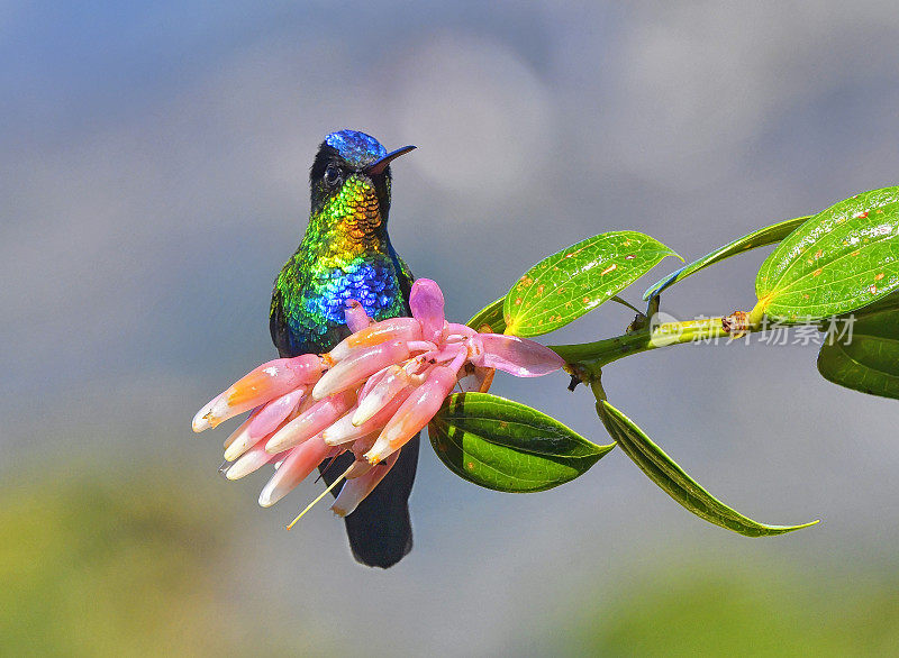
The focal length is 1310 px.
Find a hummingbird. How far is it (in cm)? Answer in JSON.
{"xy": [323, 304], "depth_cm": 28.2}
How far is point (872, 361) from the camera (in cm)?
14.9
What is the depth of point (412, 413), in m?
0.133
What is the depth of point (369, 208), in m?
0.289
